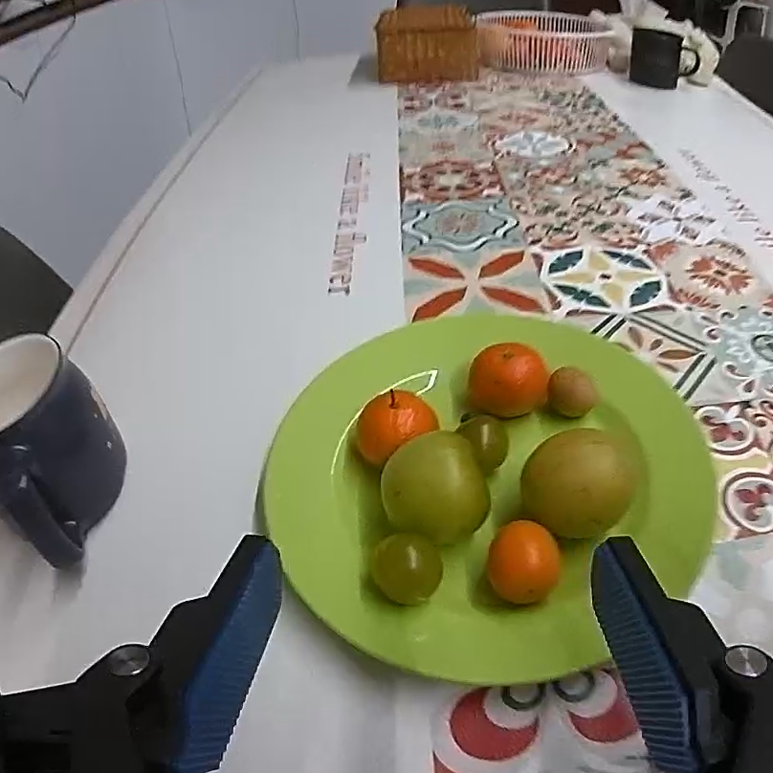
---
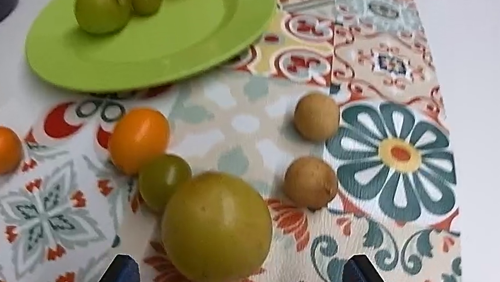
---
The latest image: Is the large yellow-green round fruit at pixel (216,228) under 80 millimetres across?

yes

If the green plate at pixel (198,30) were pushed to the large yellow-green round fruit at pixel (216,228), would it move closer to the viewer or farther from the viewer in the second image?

closer

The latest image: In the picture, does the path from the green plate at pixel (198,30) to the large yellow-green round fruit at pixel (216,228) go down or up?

down

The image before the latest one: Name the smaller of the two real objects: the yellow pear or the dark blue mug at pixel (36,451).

yellow pear

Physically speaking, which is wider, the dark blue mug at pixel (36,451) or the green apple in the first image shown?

dark blue mug

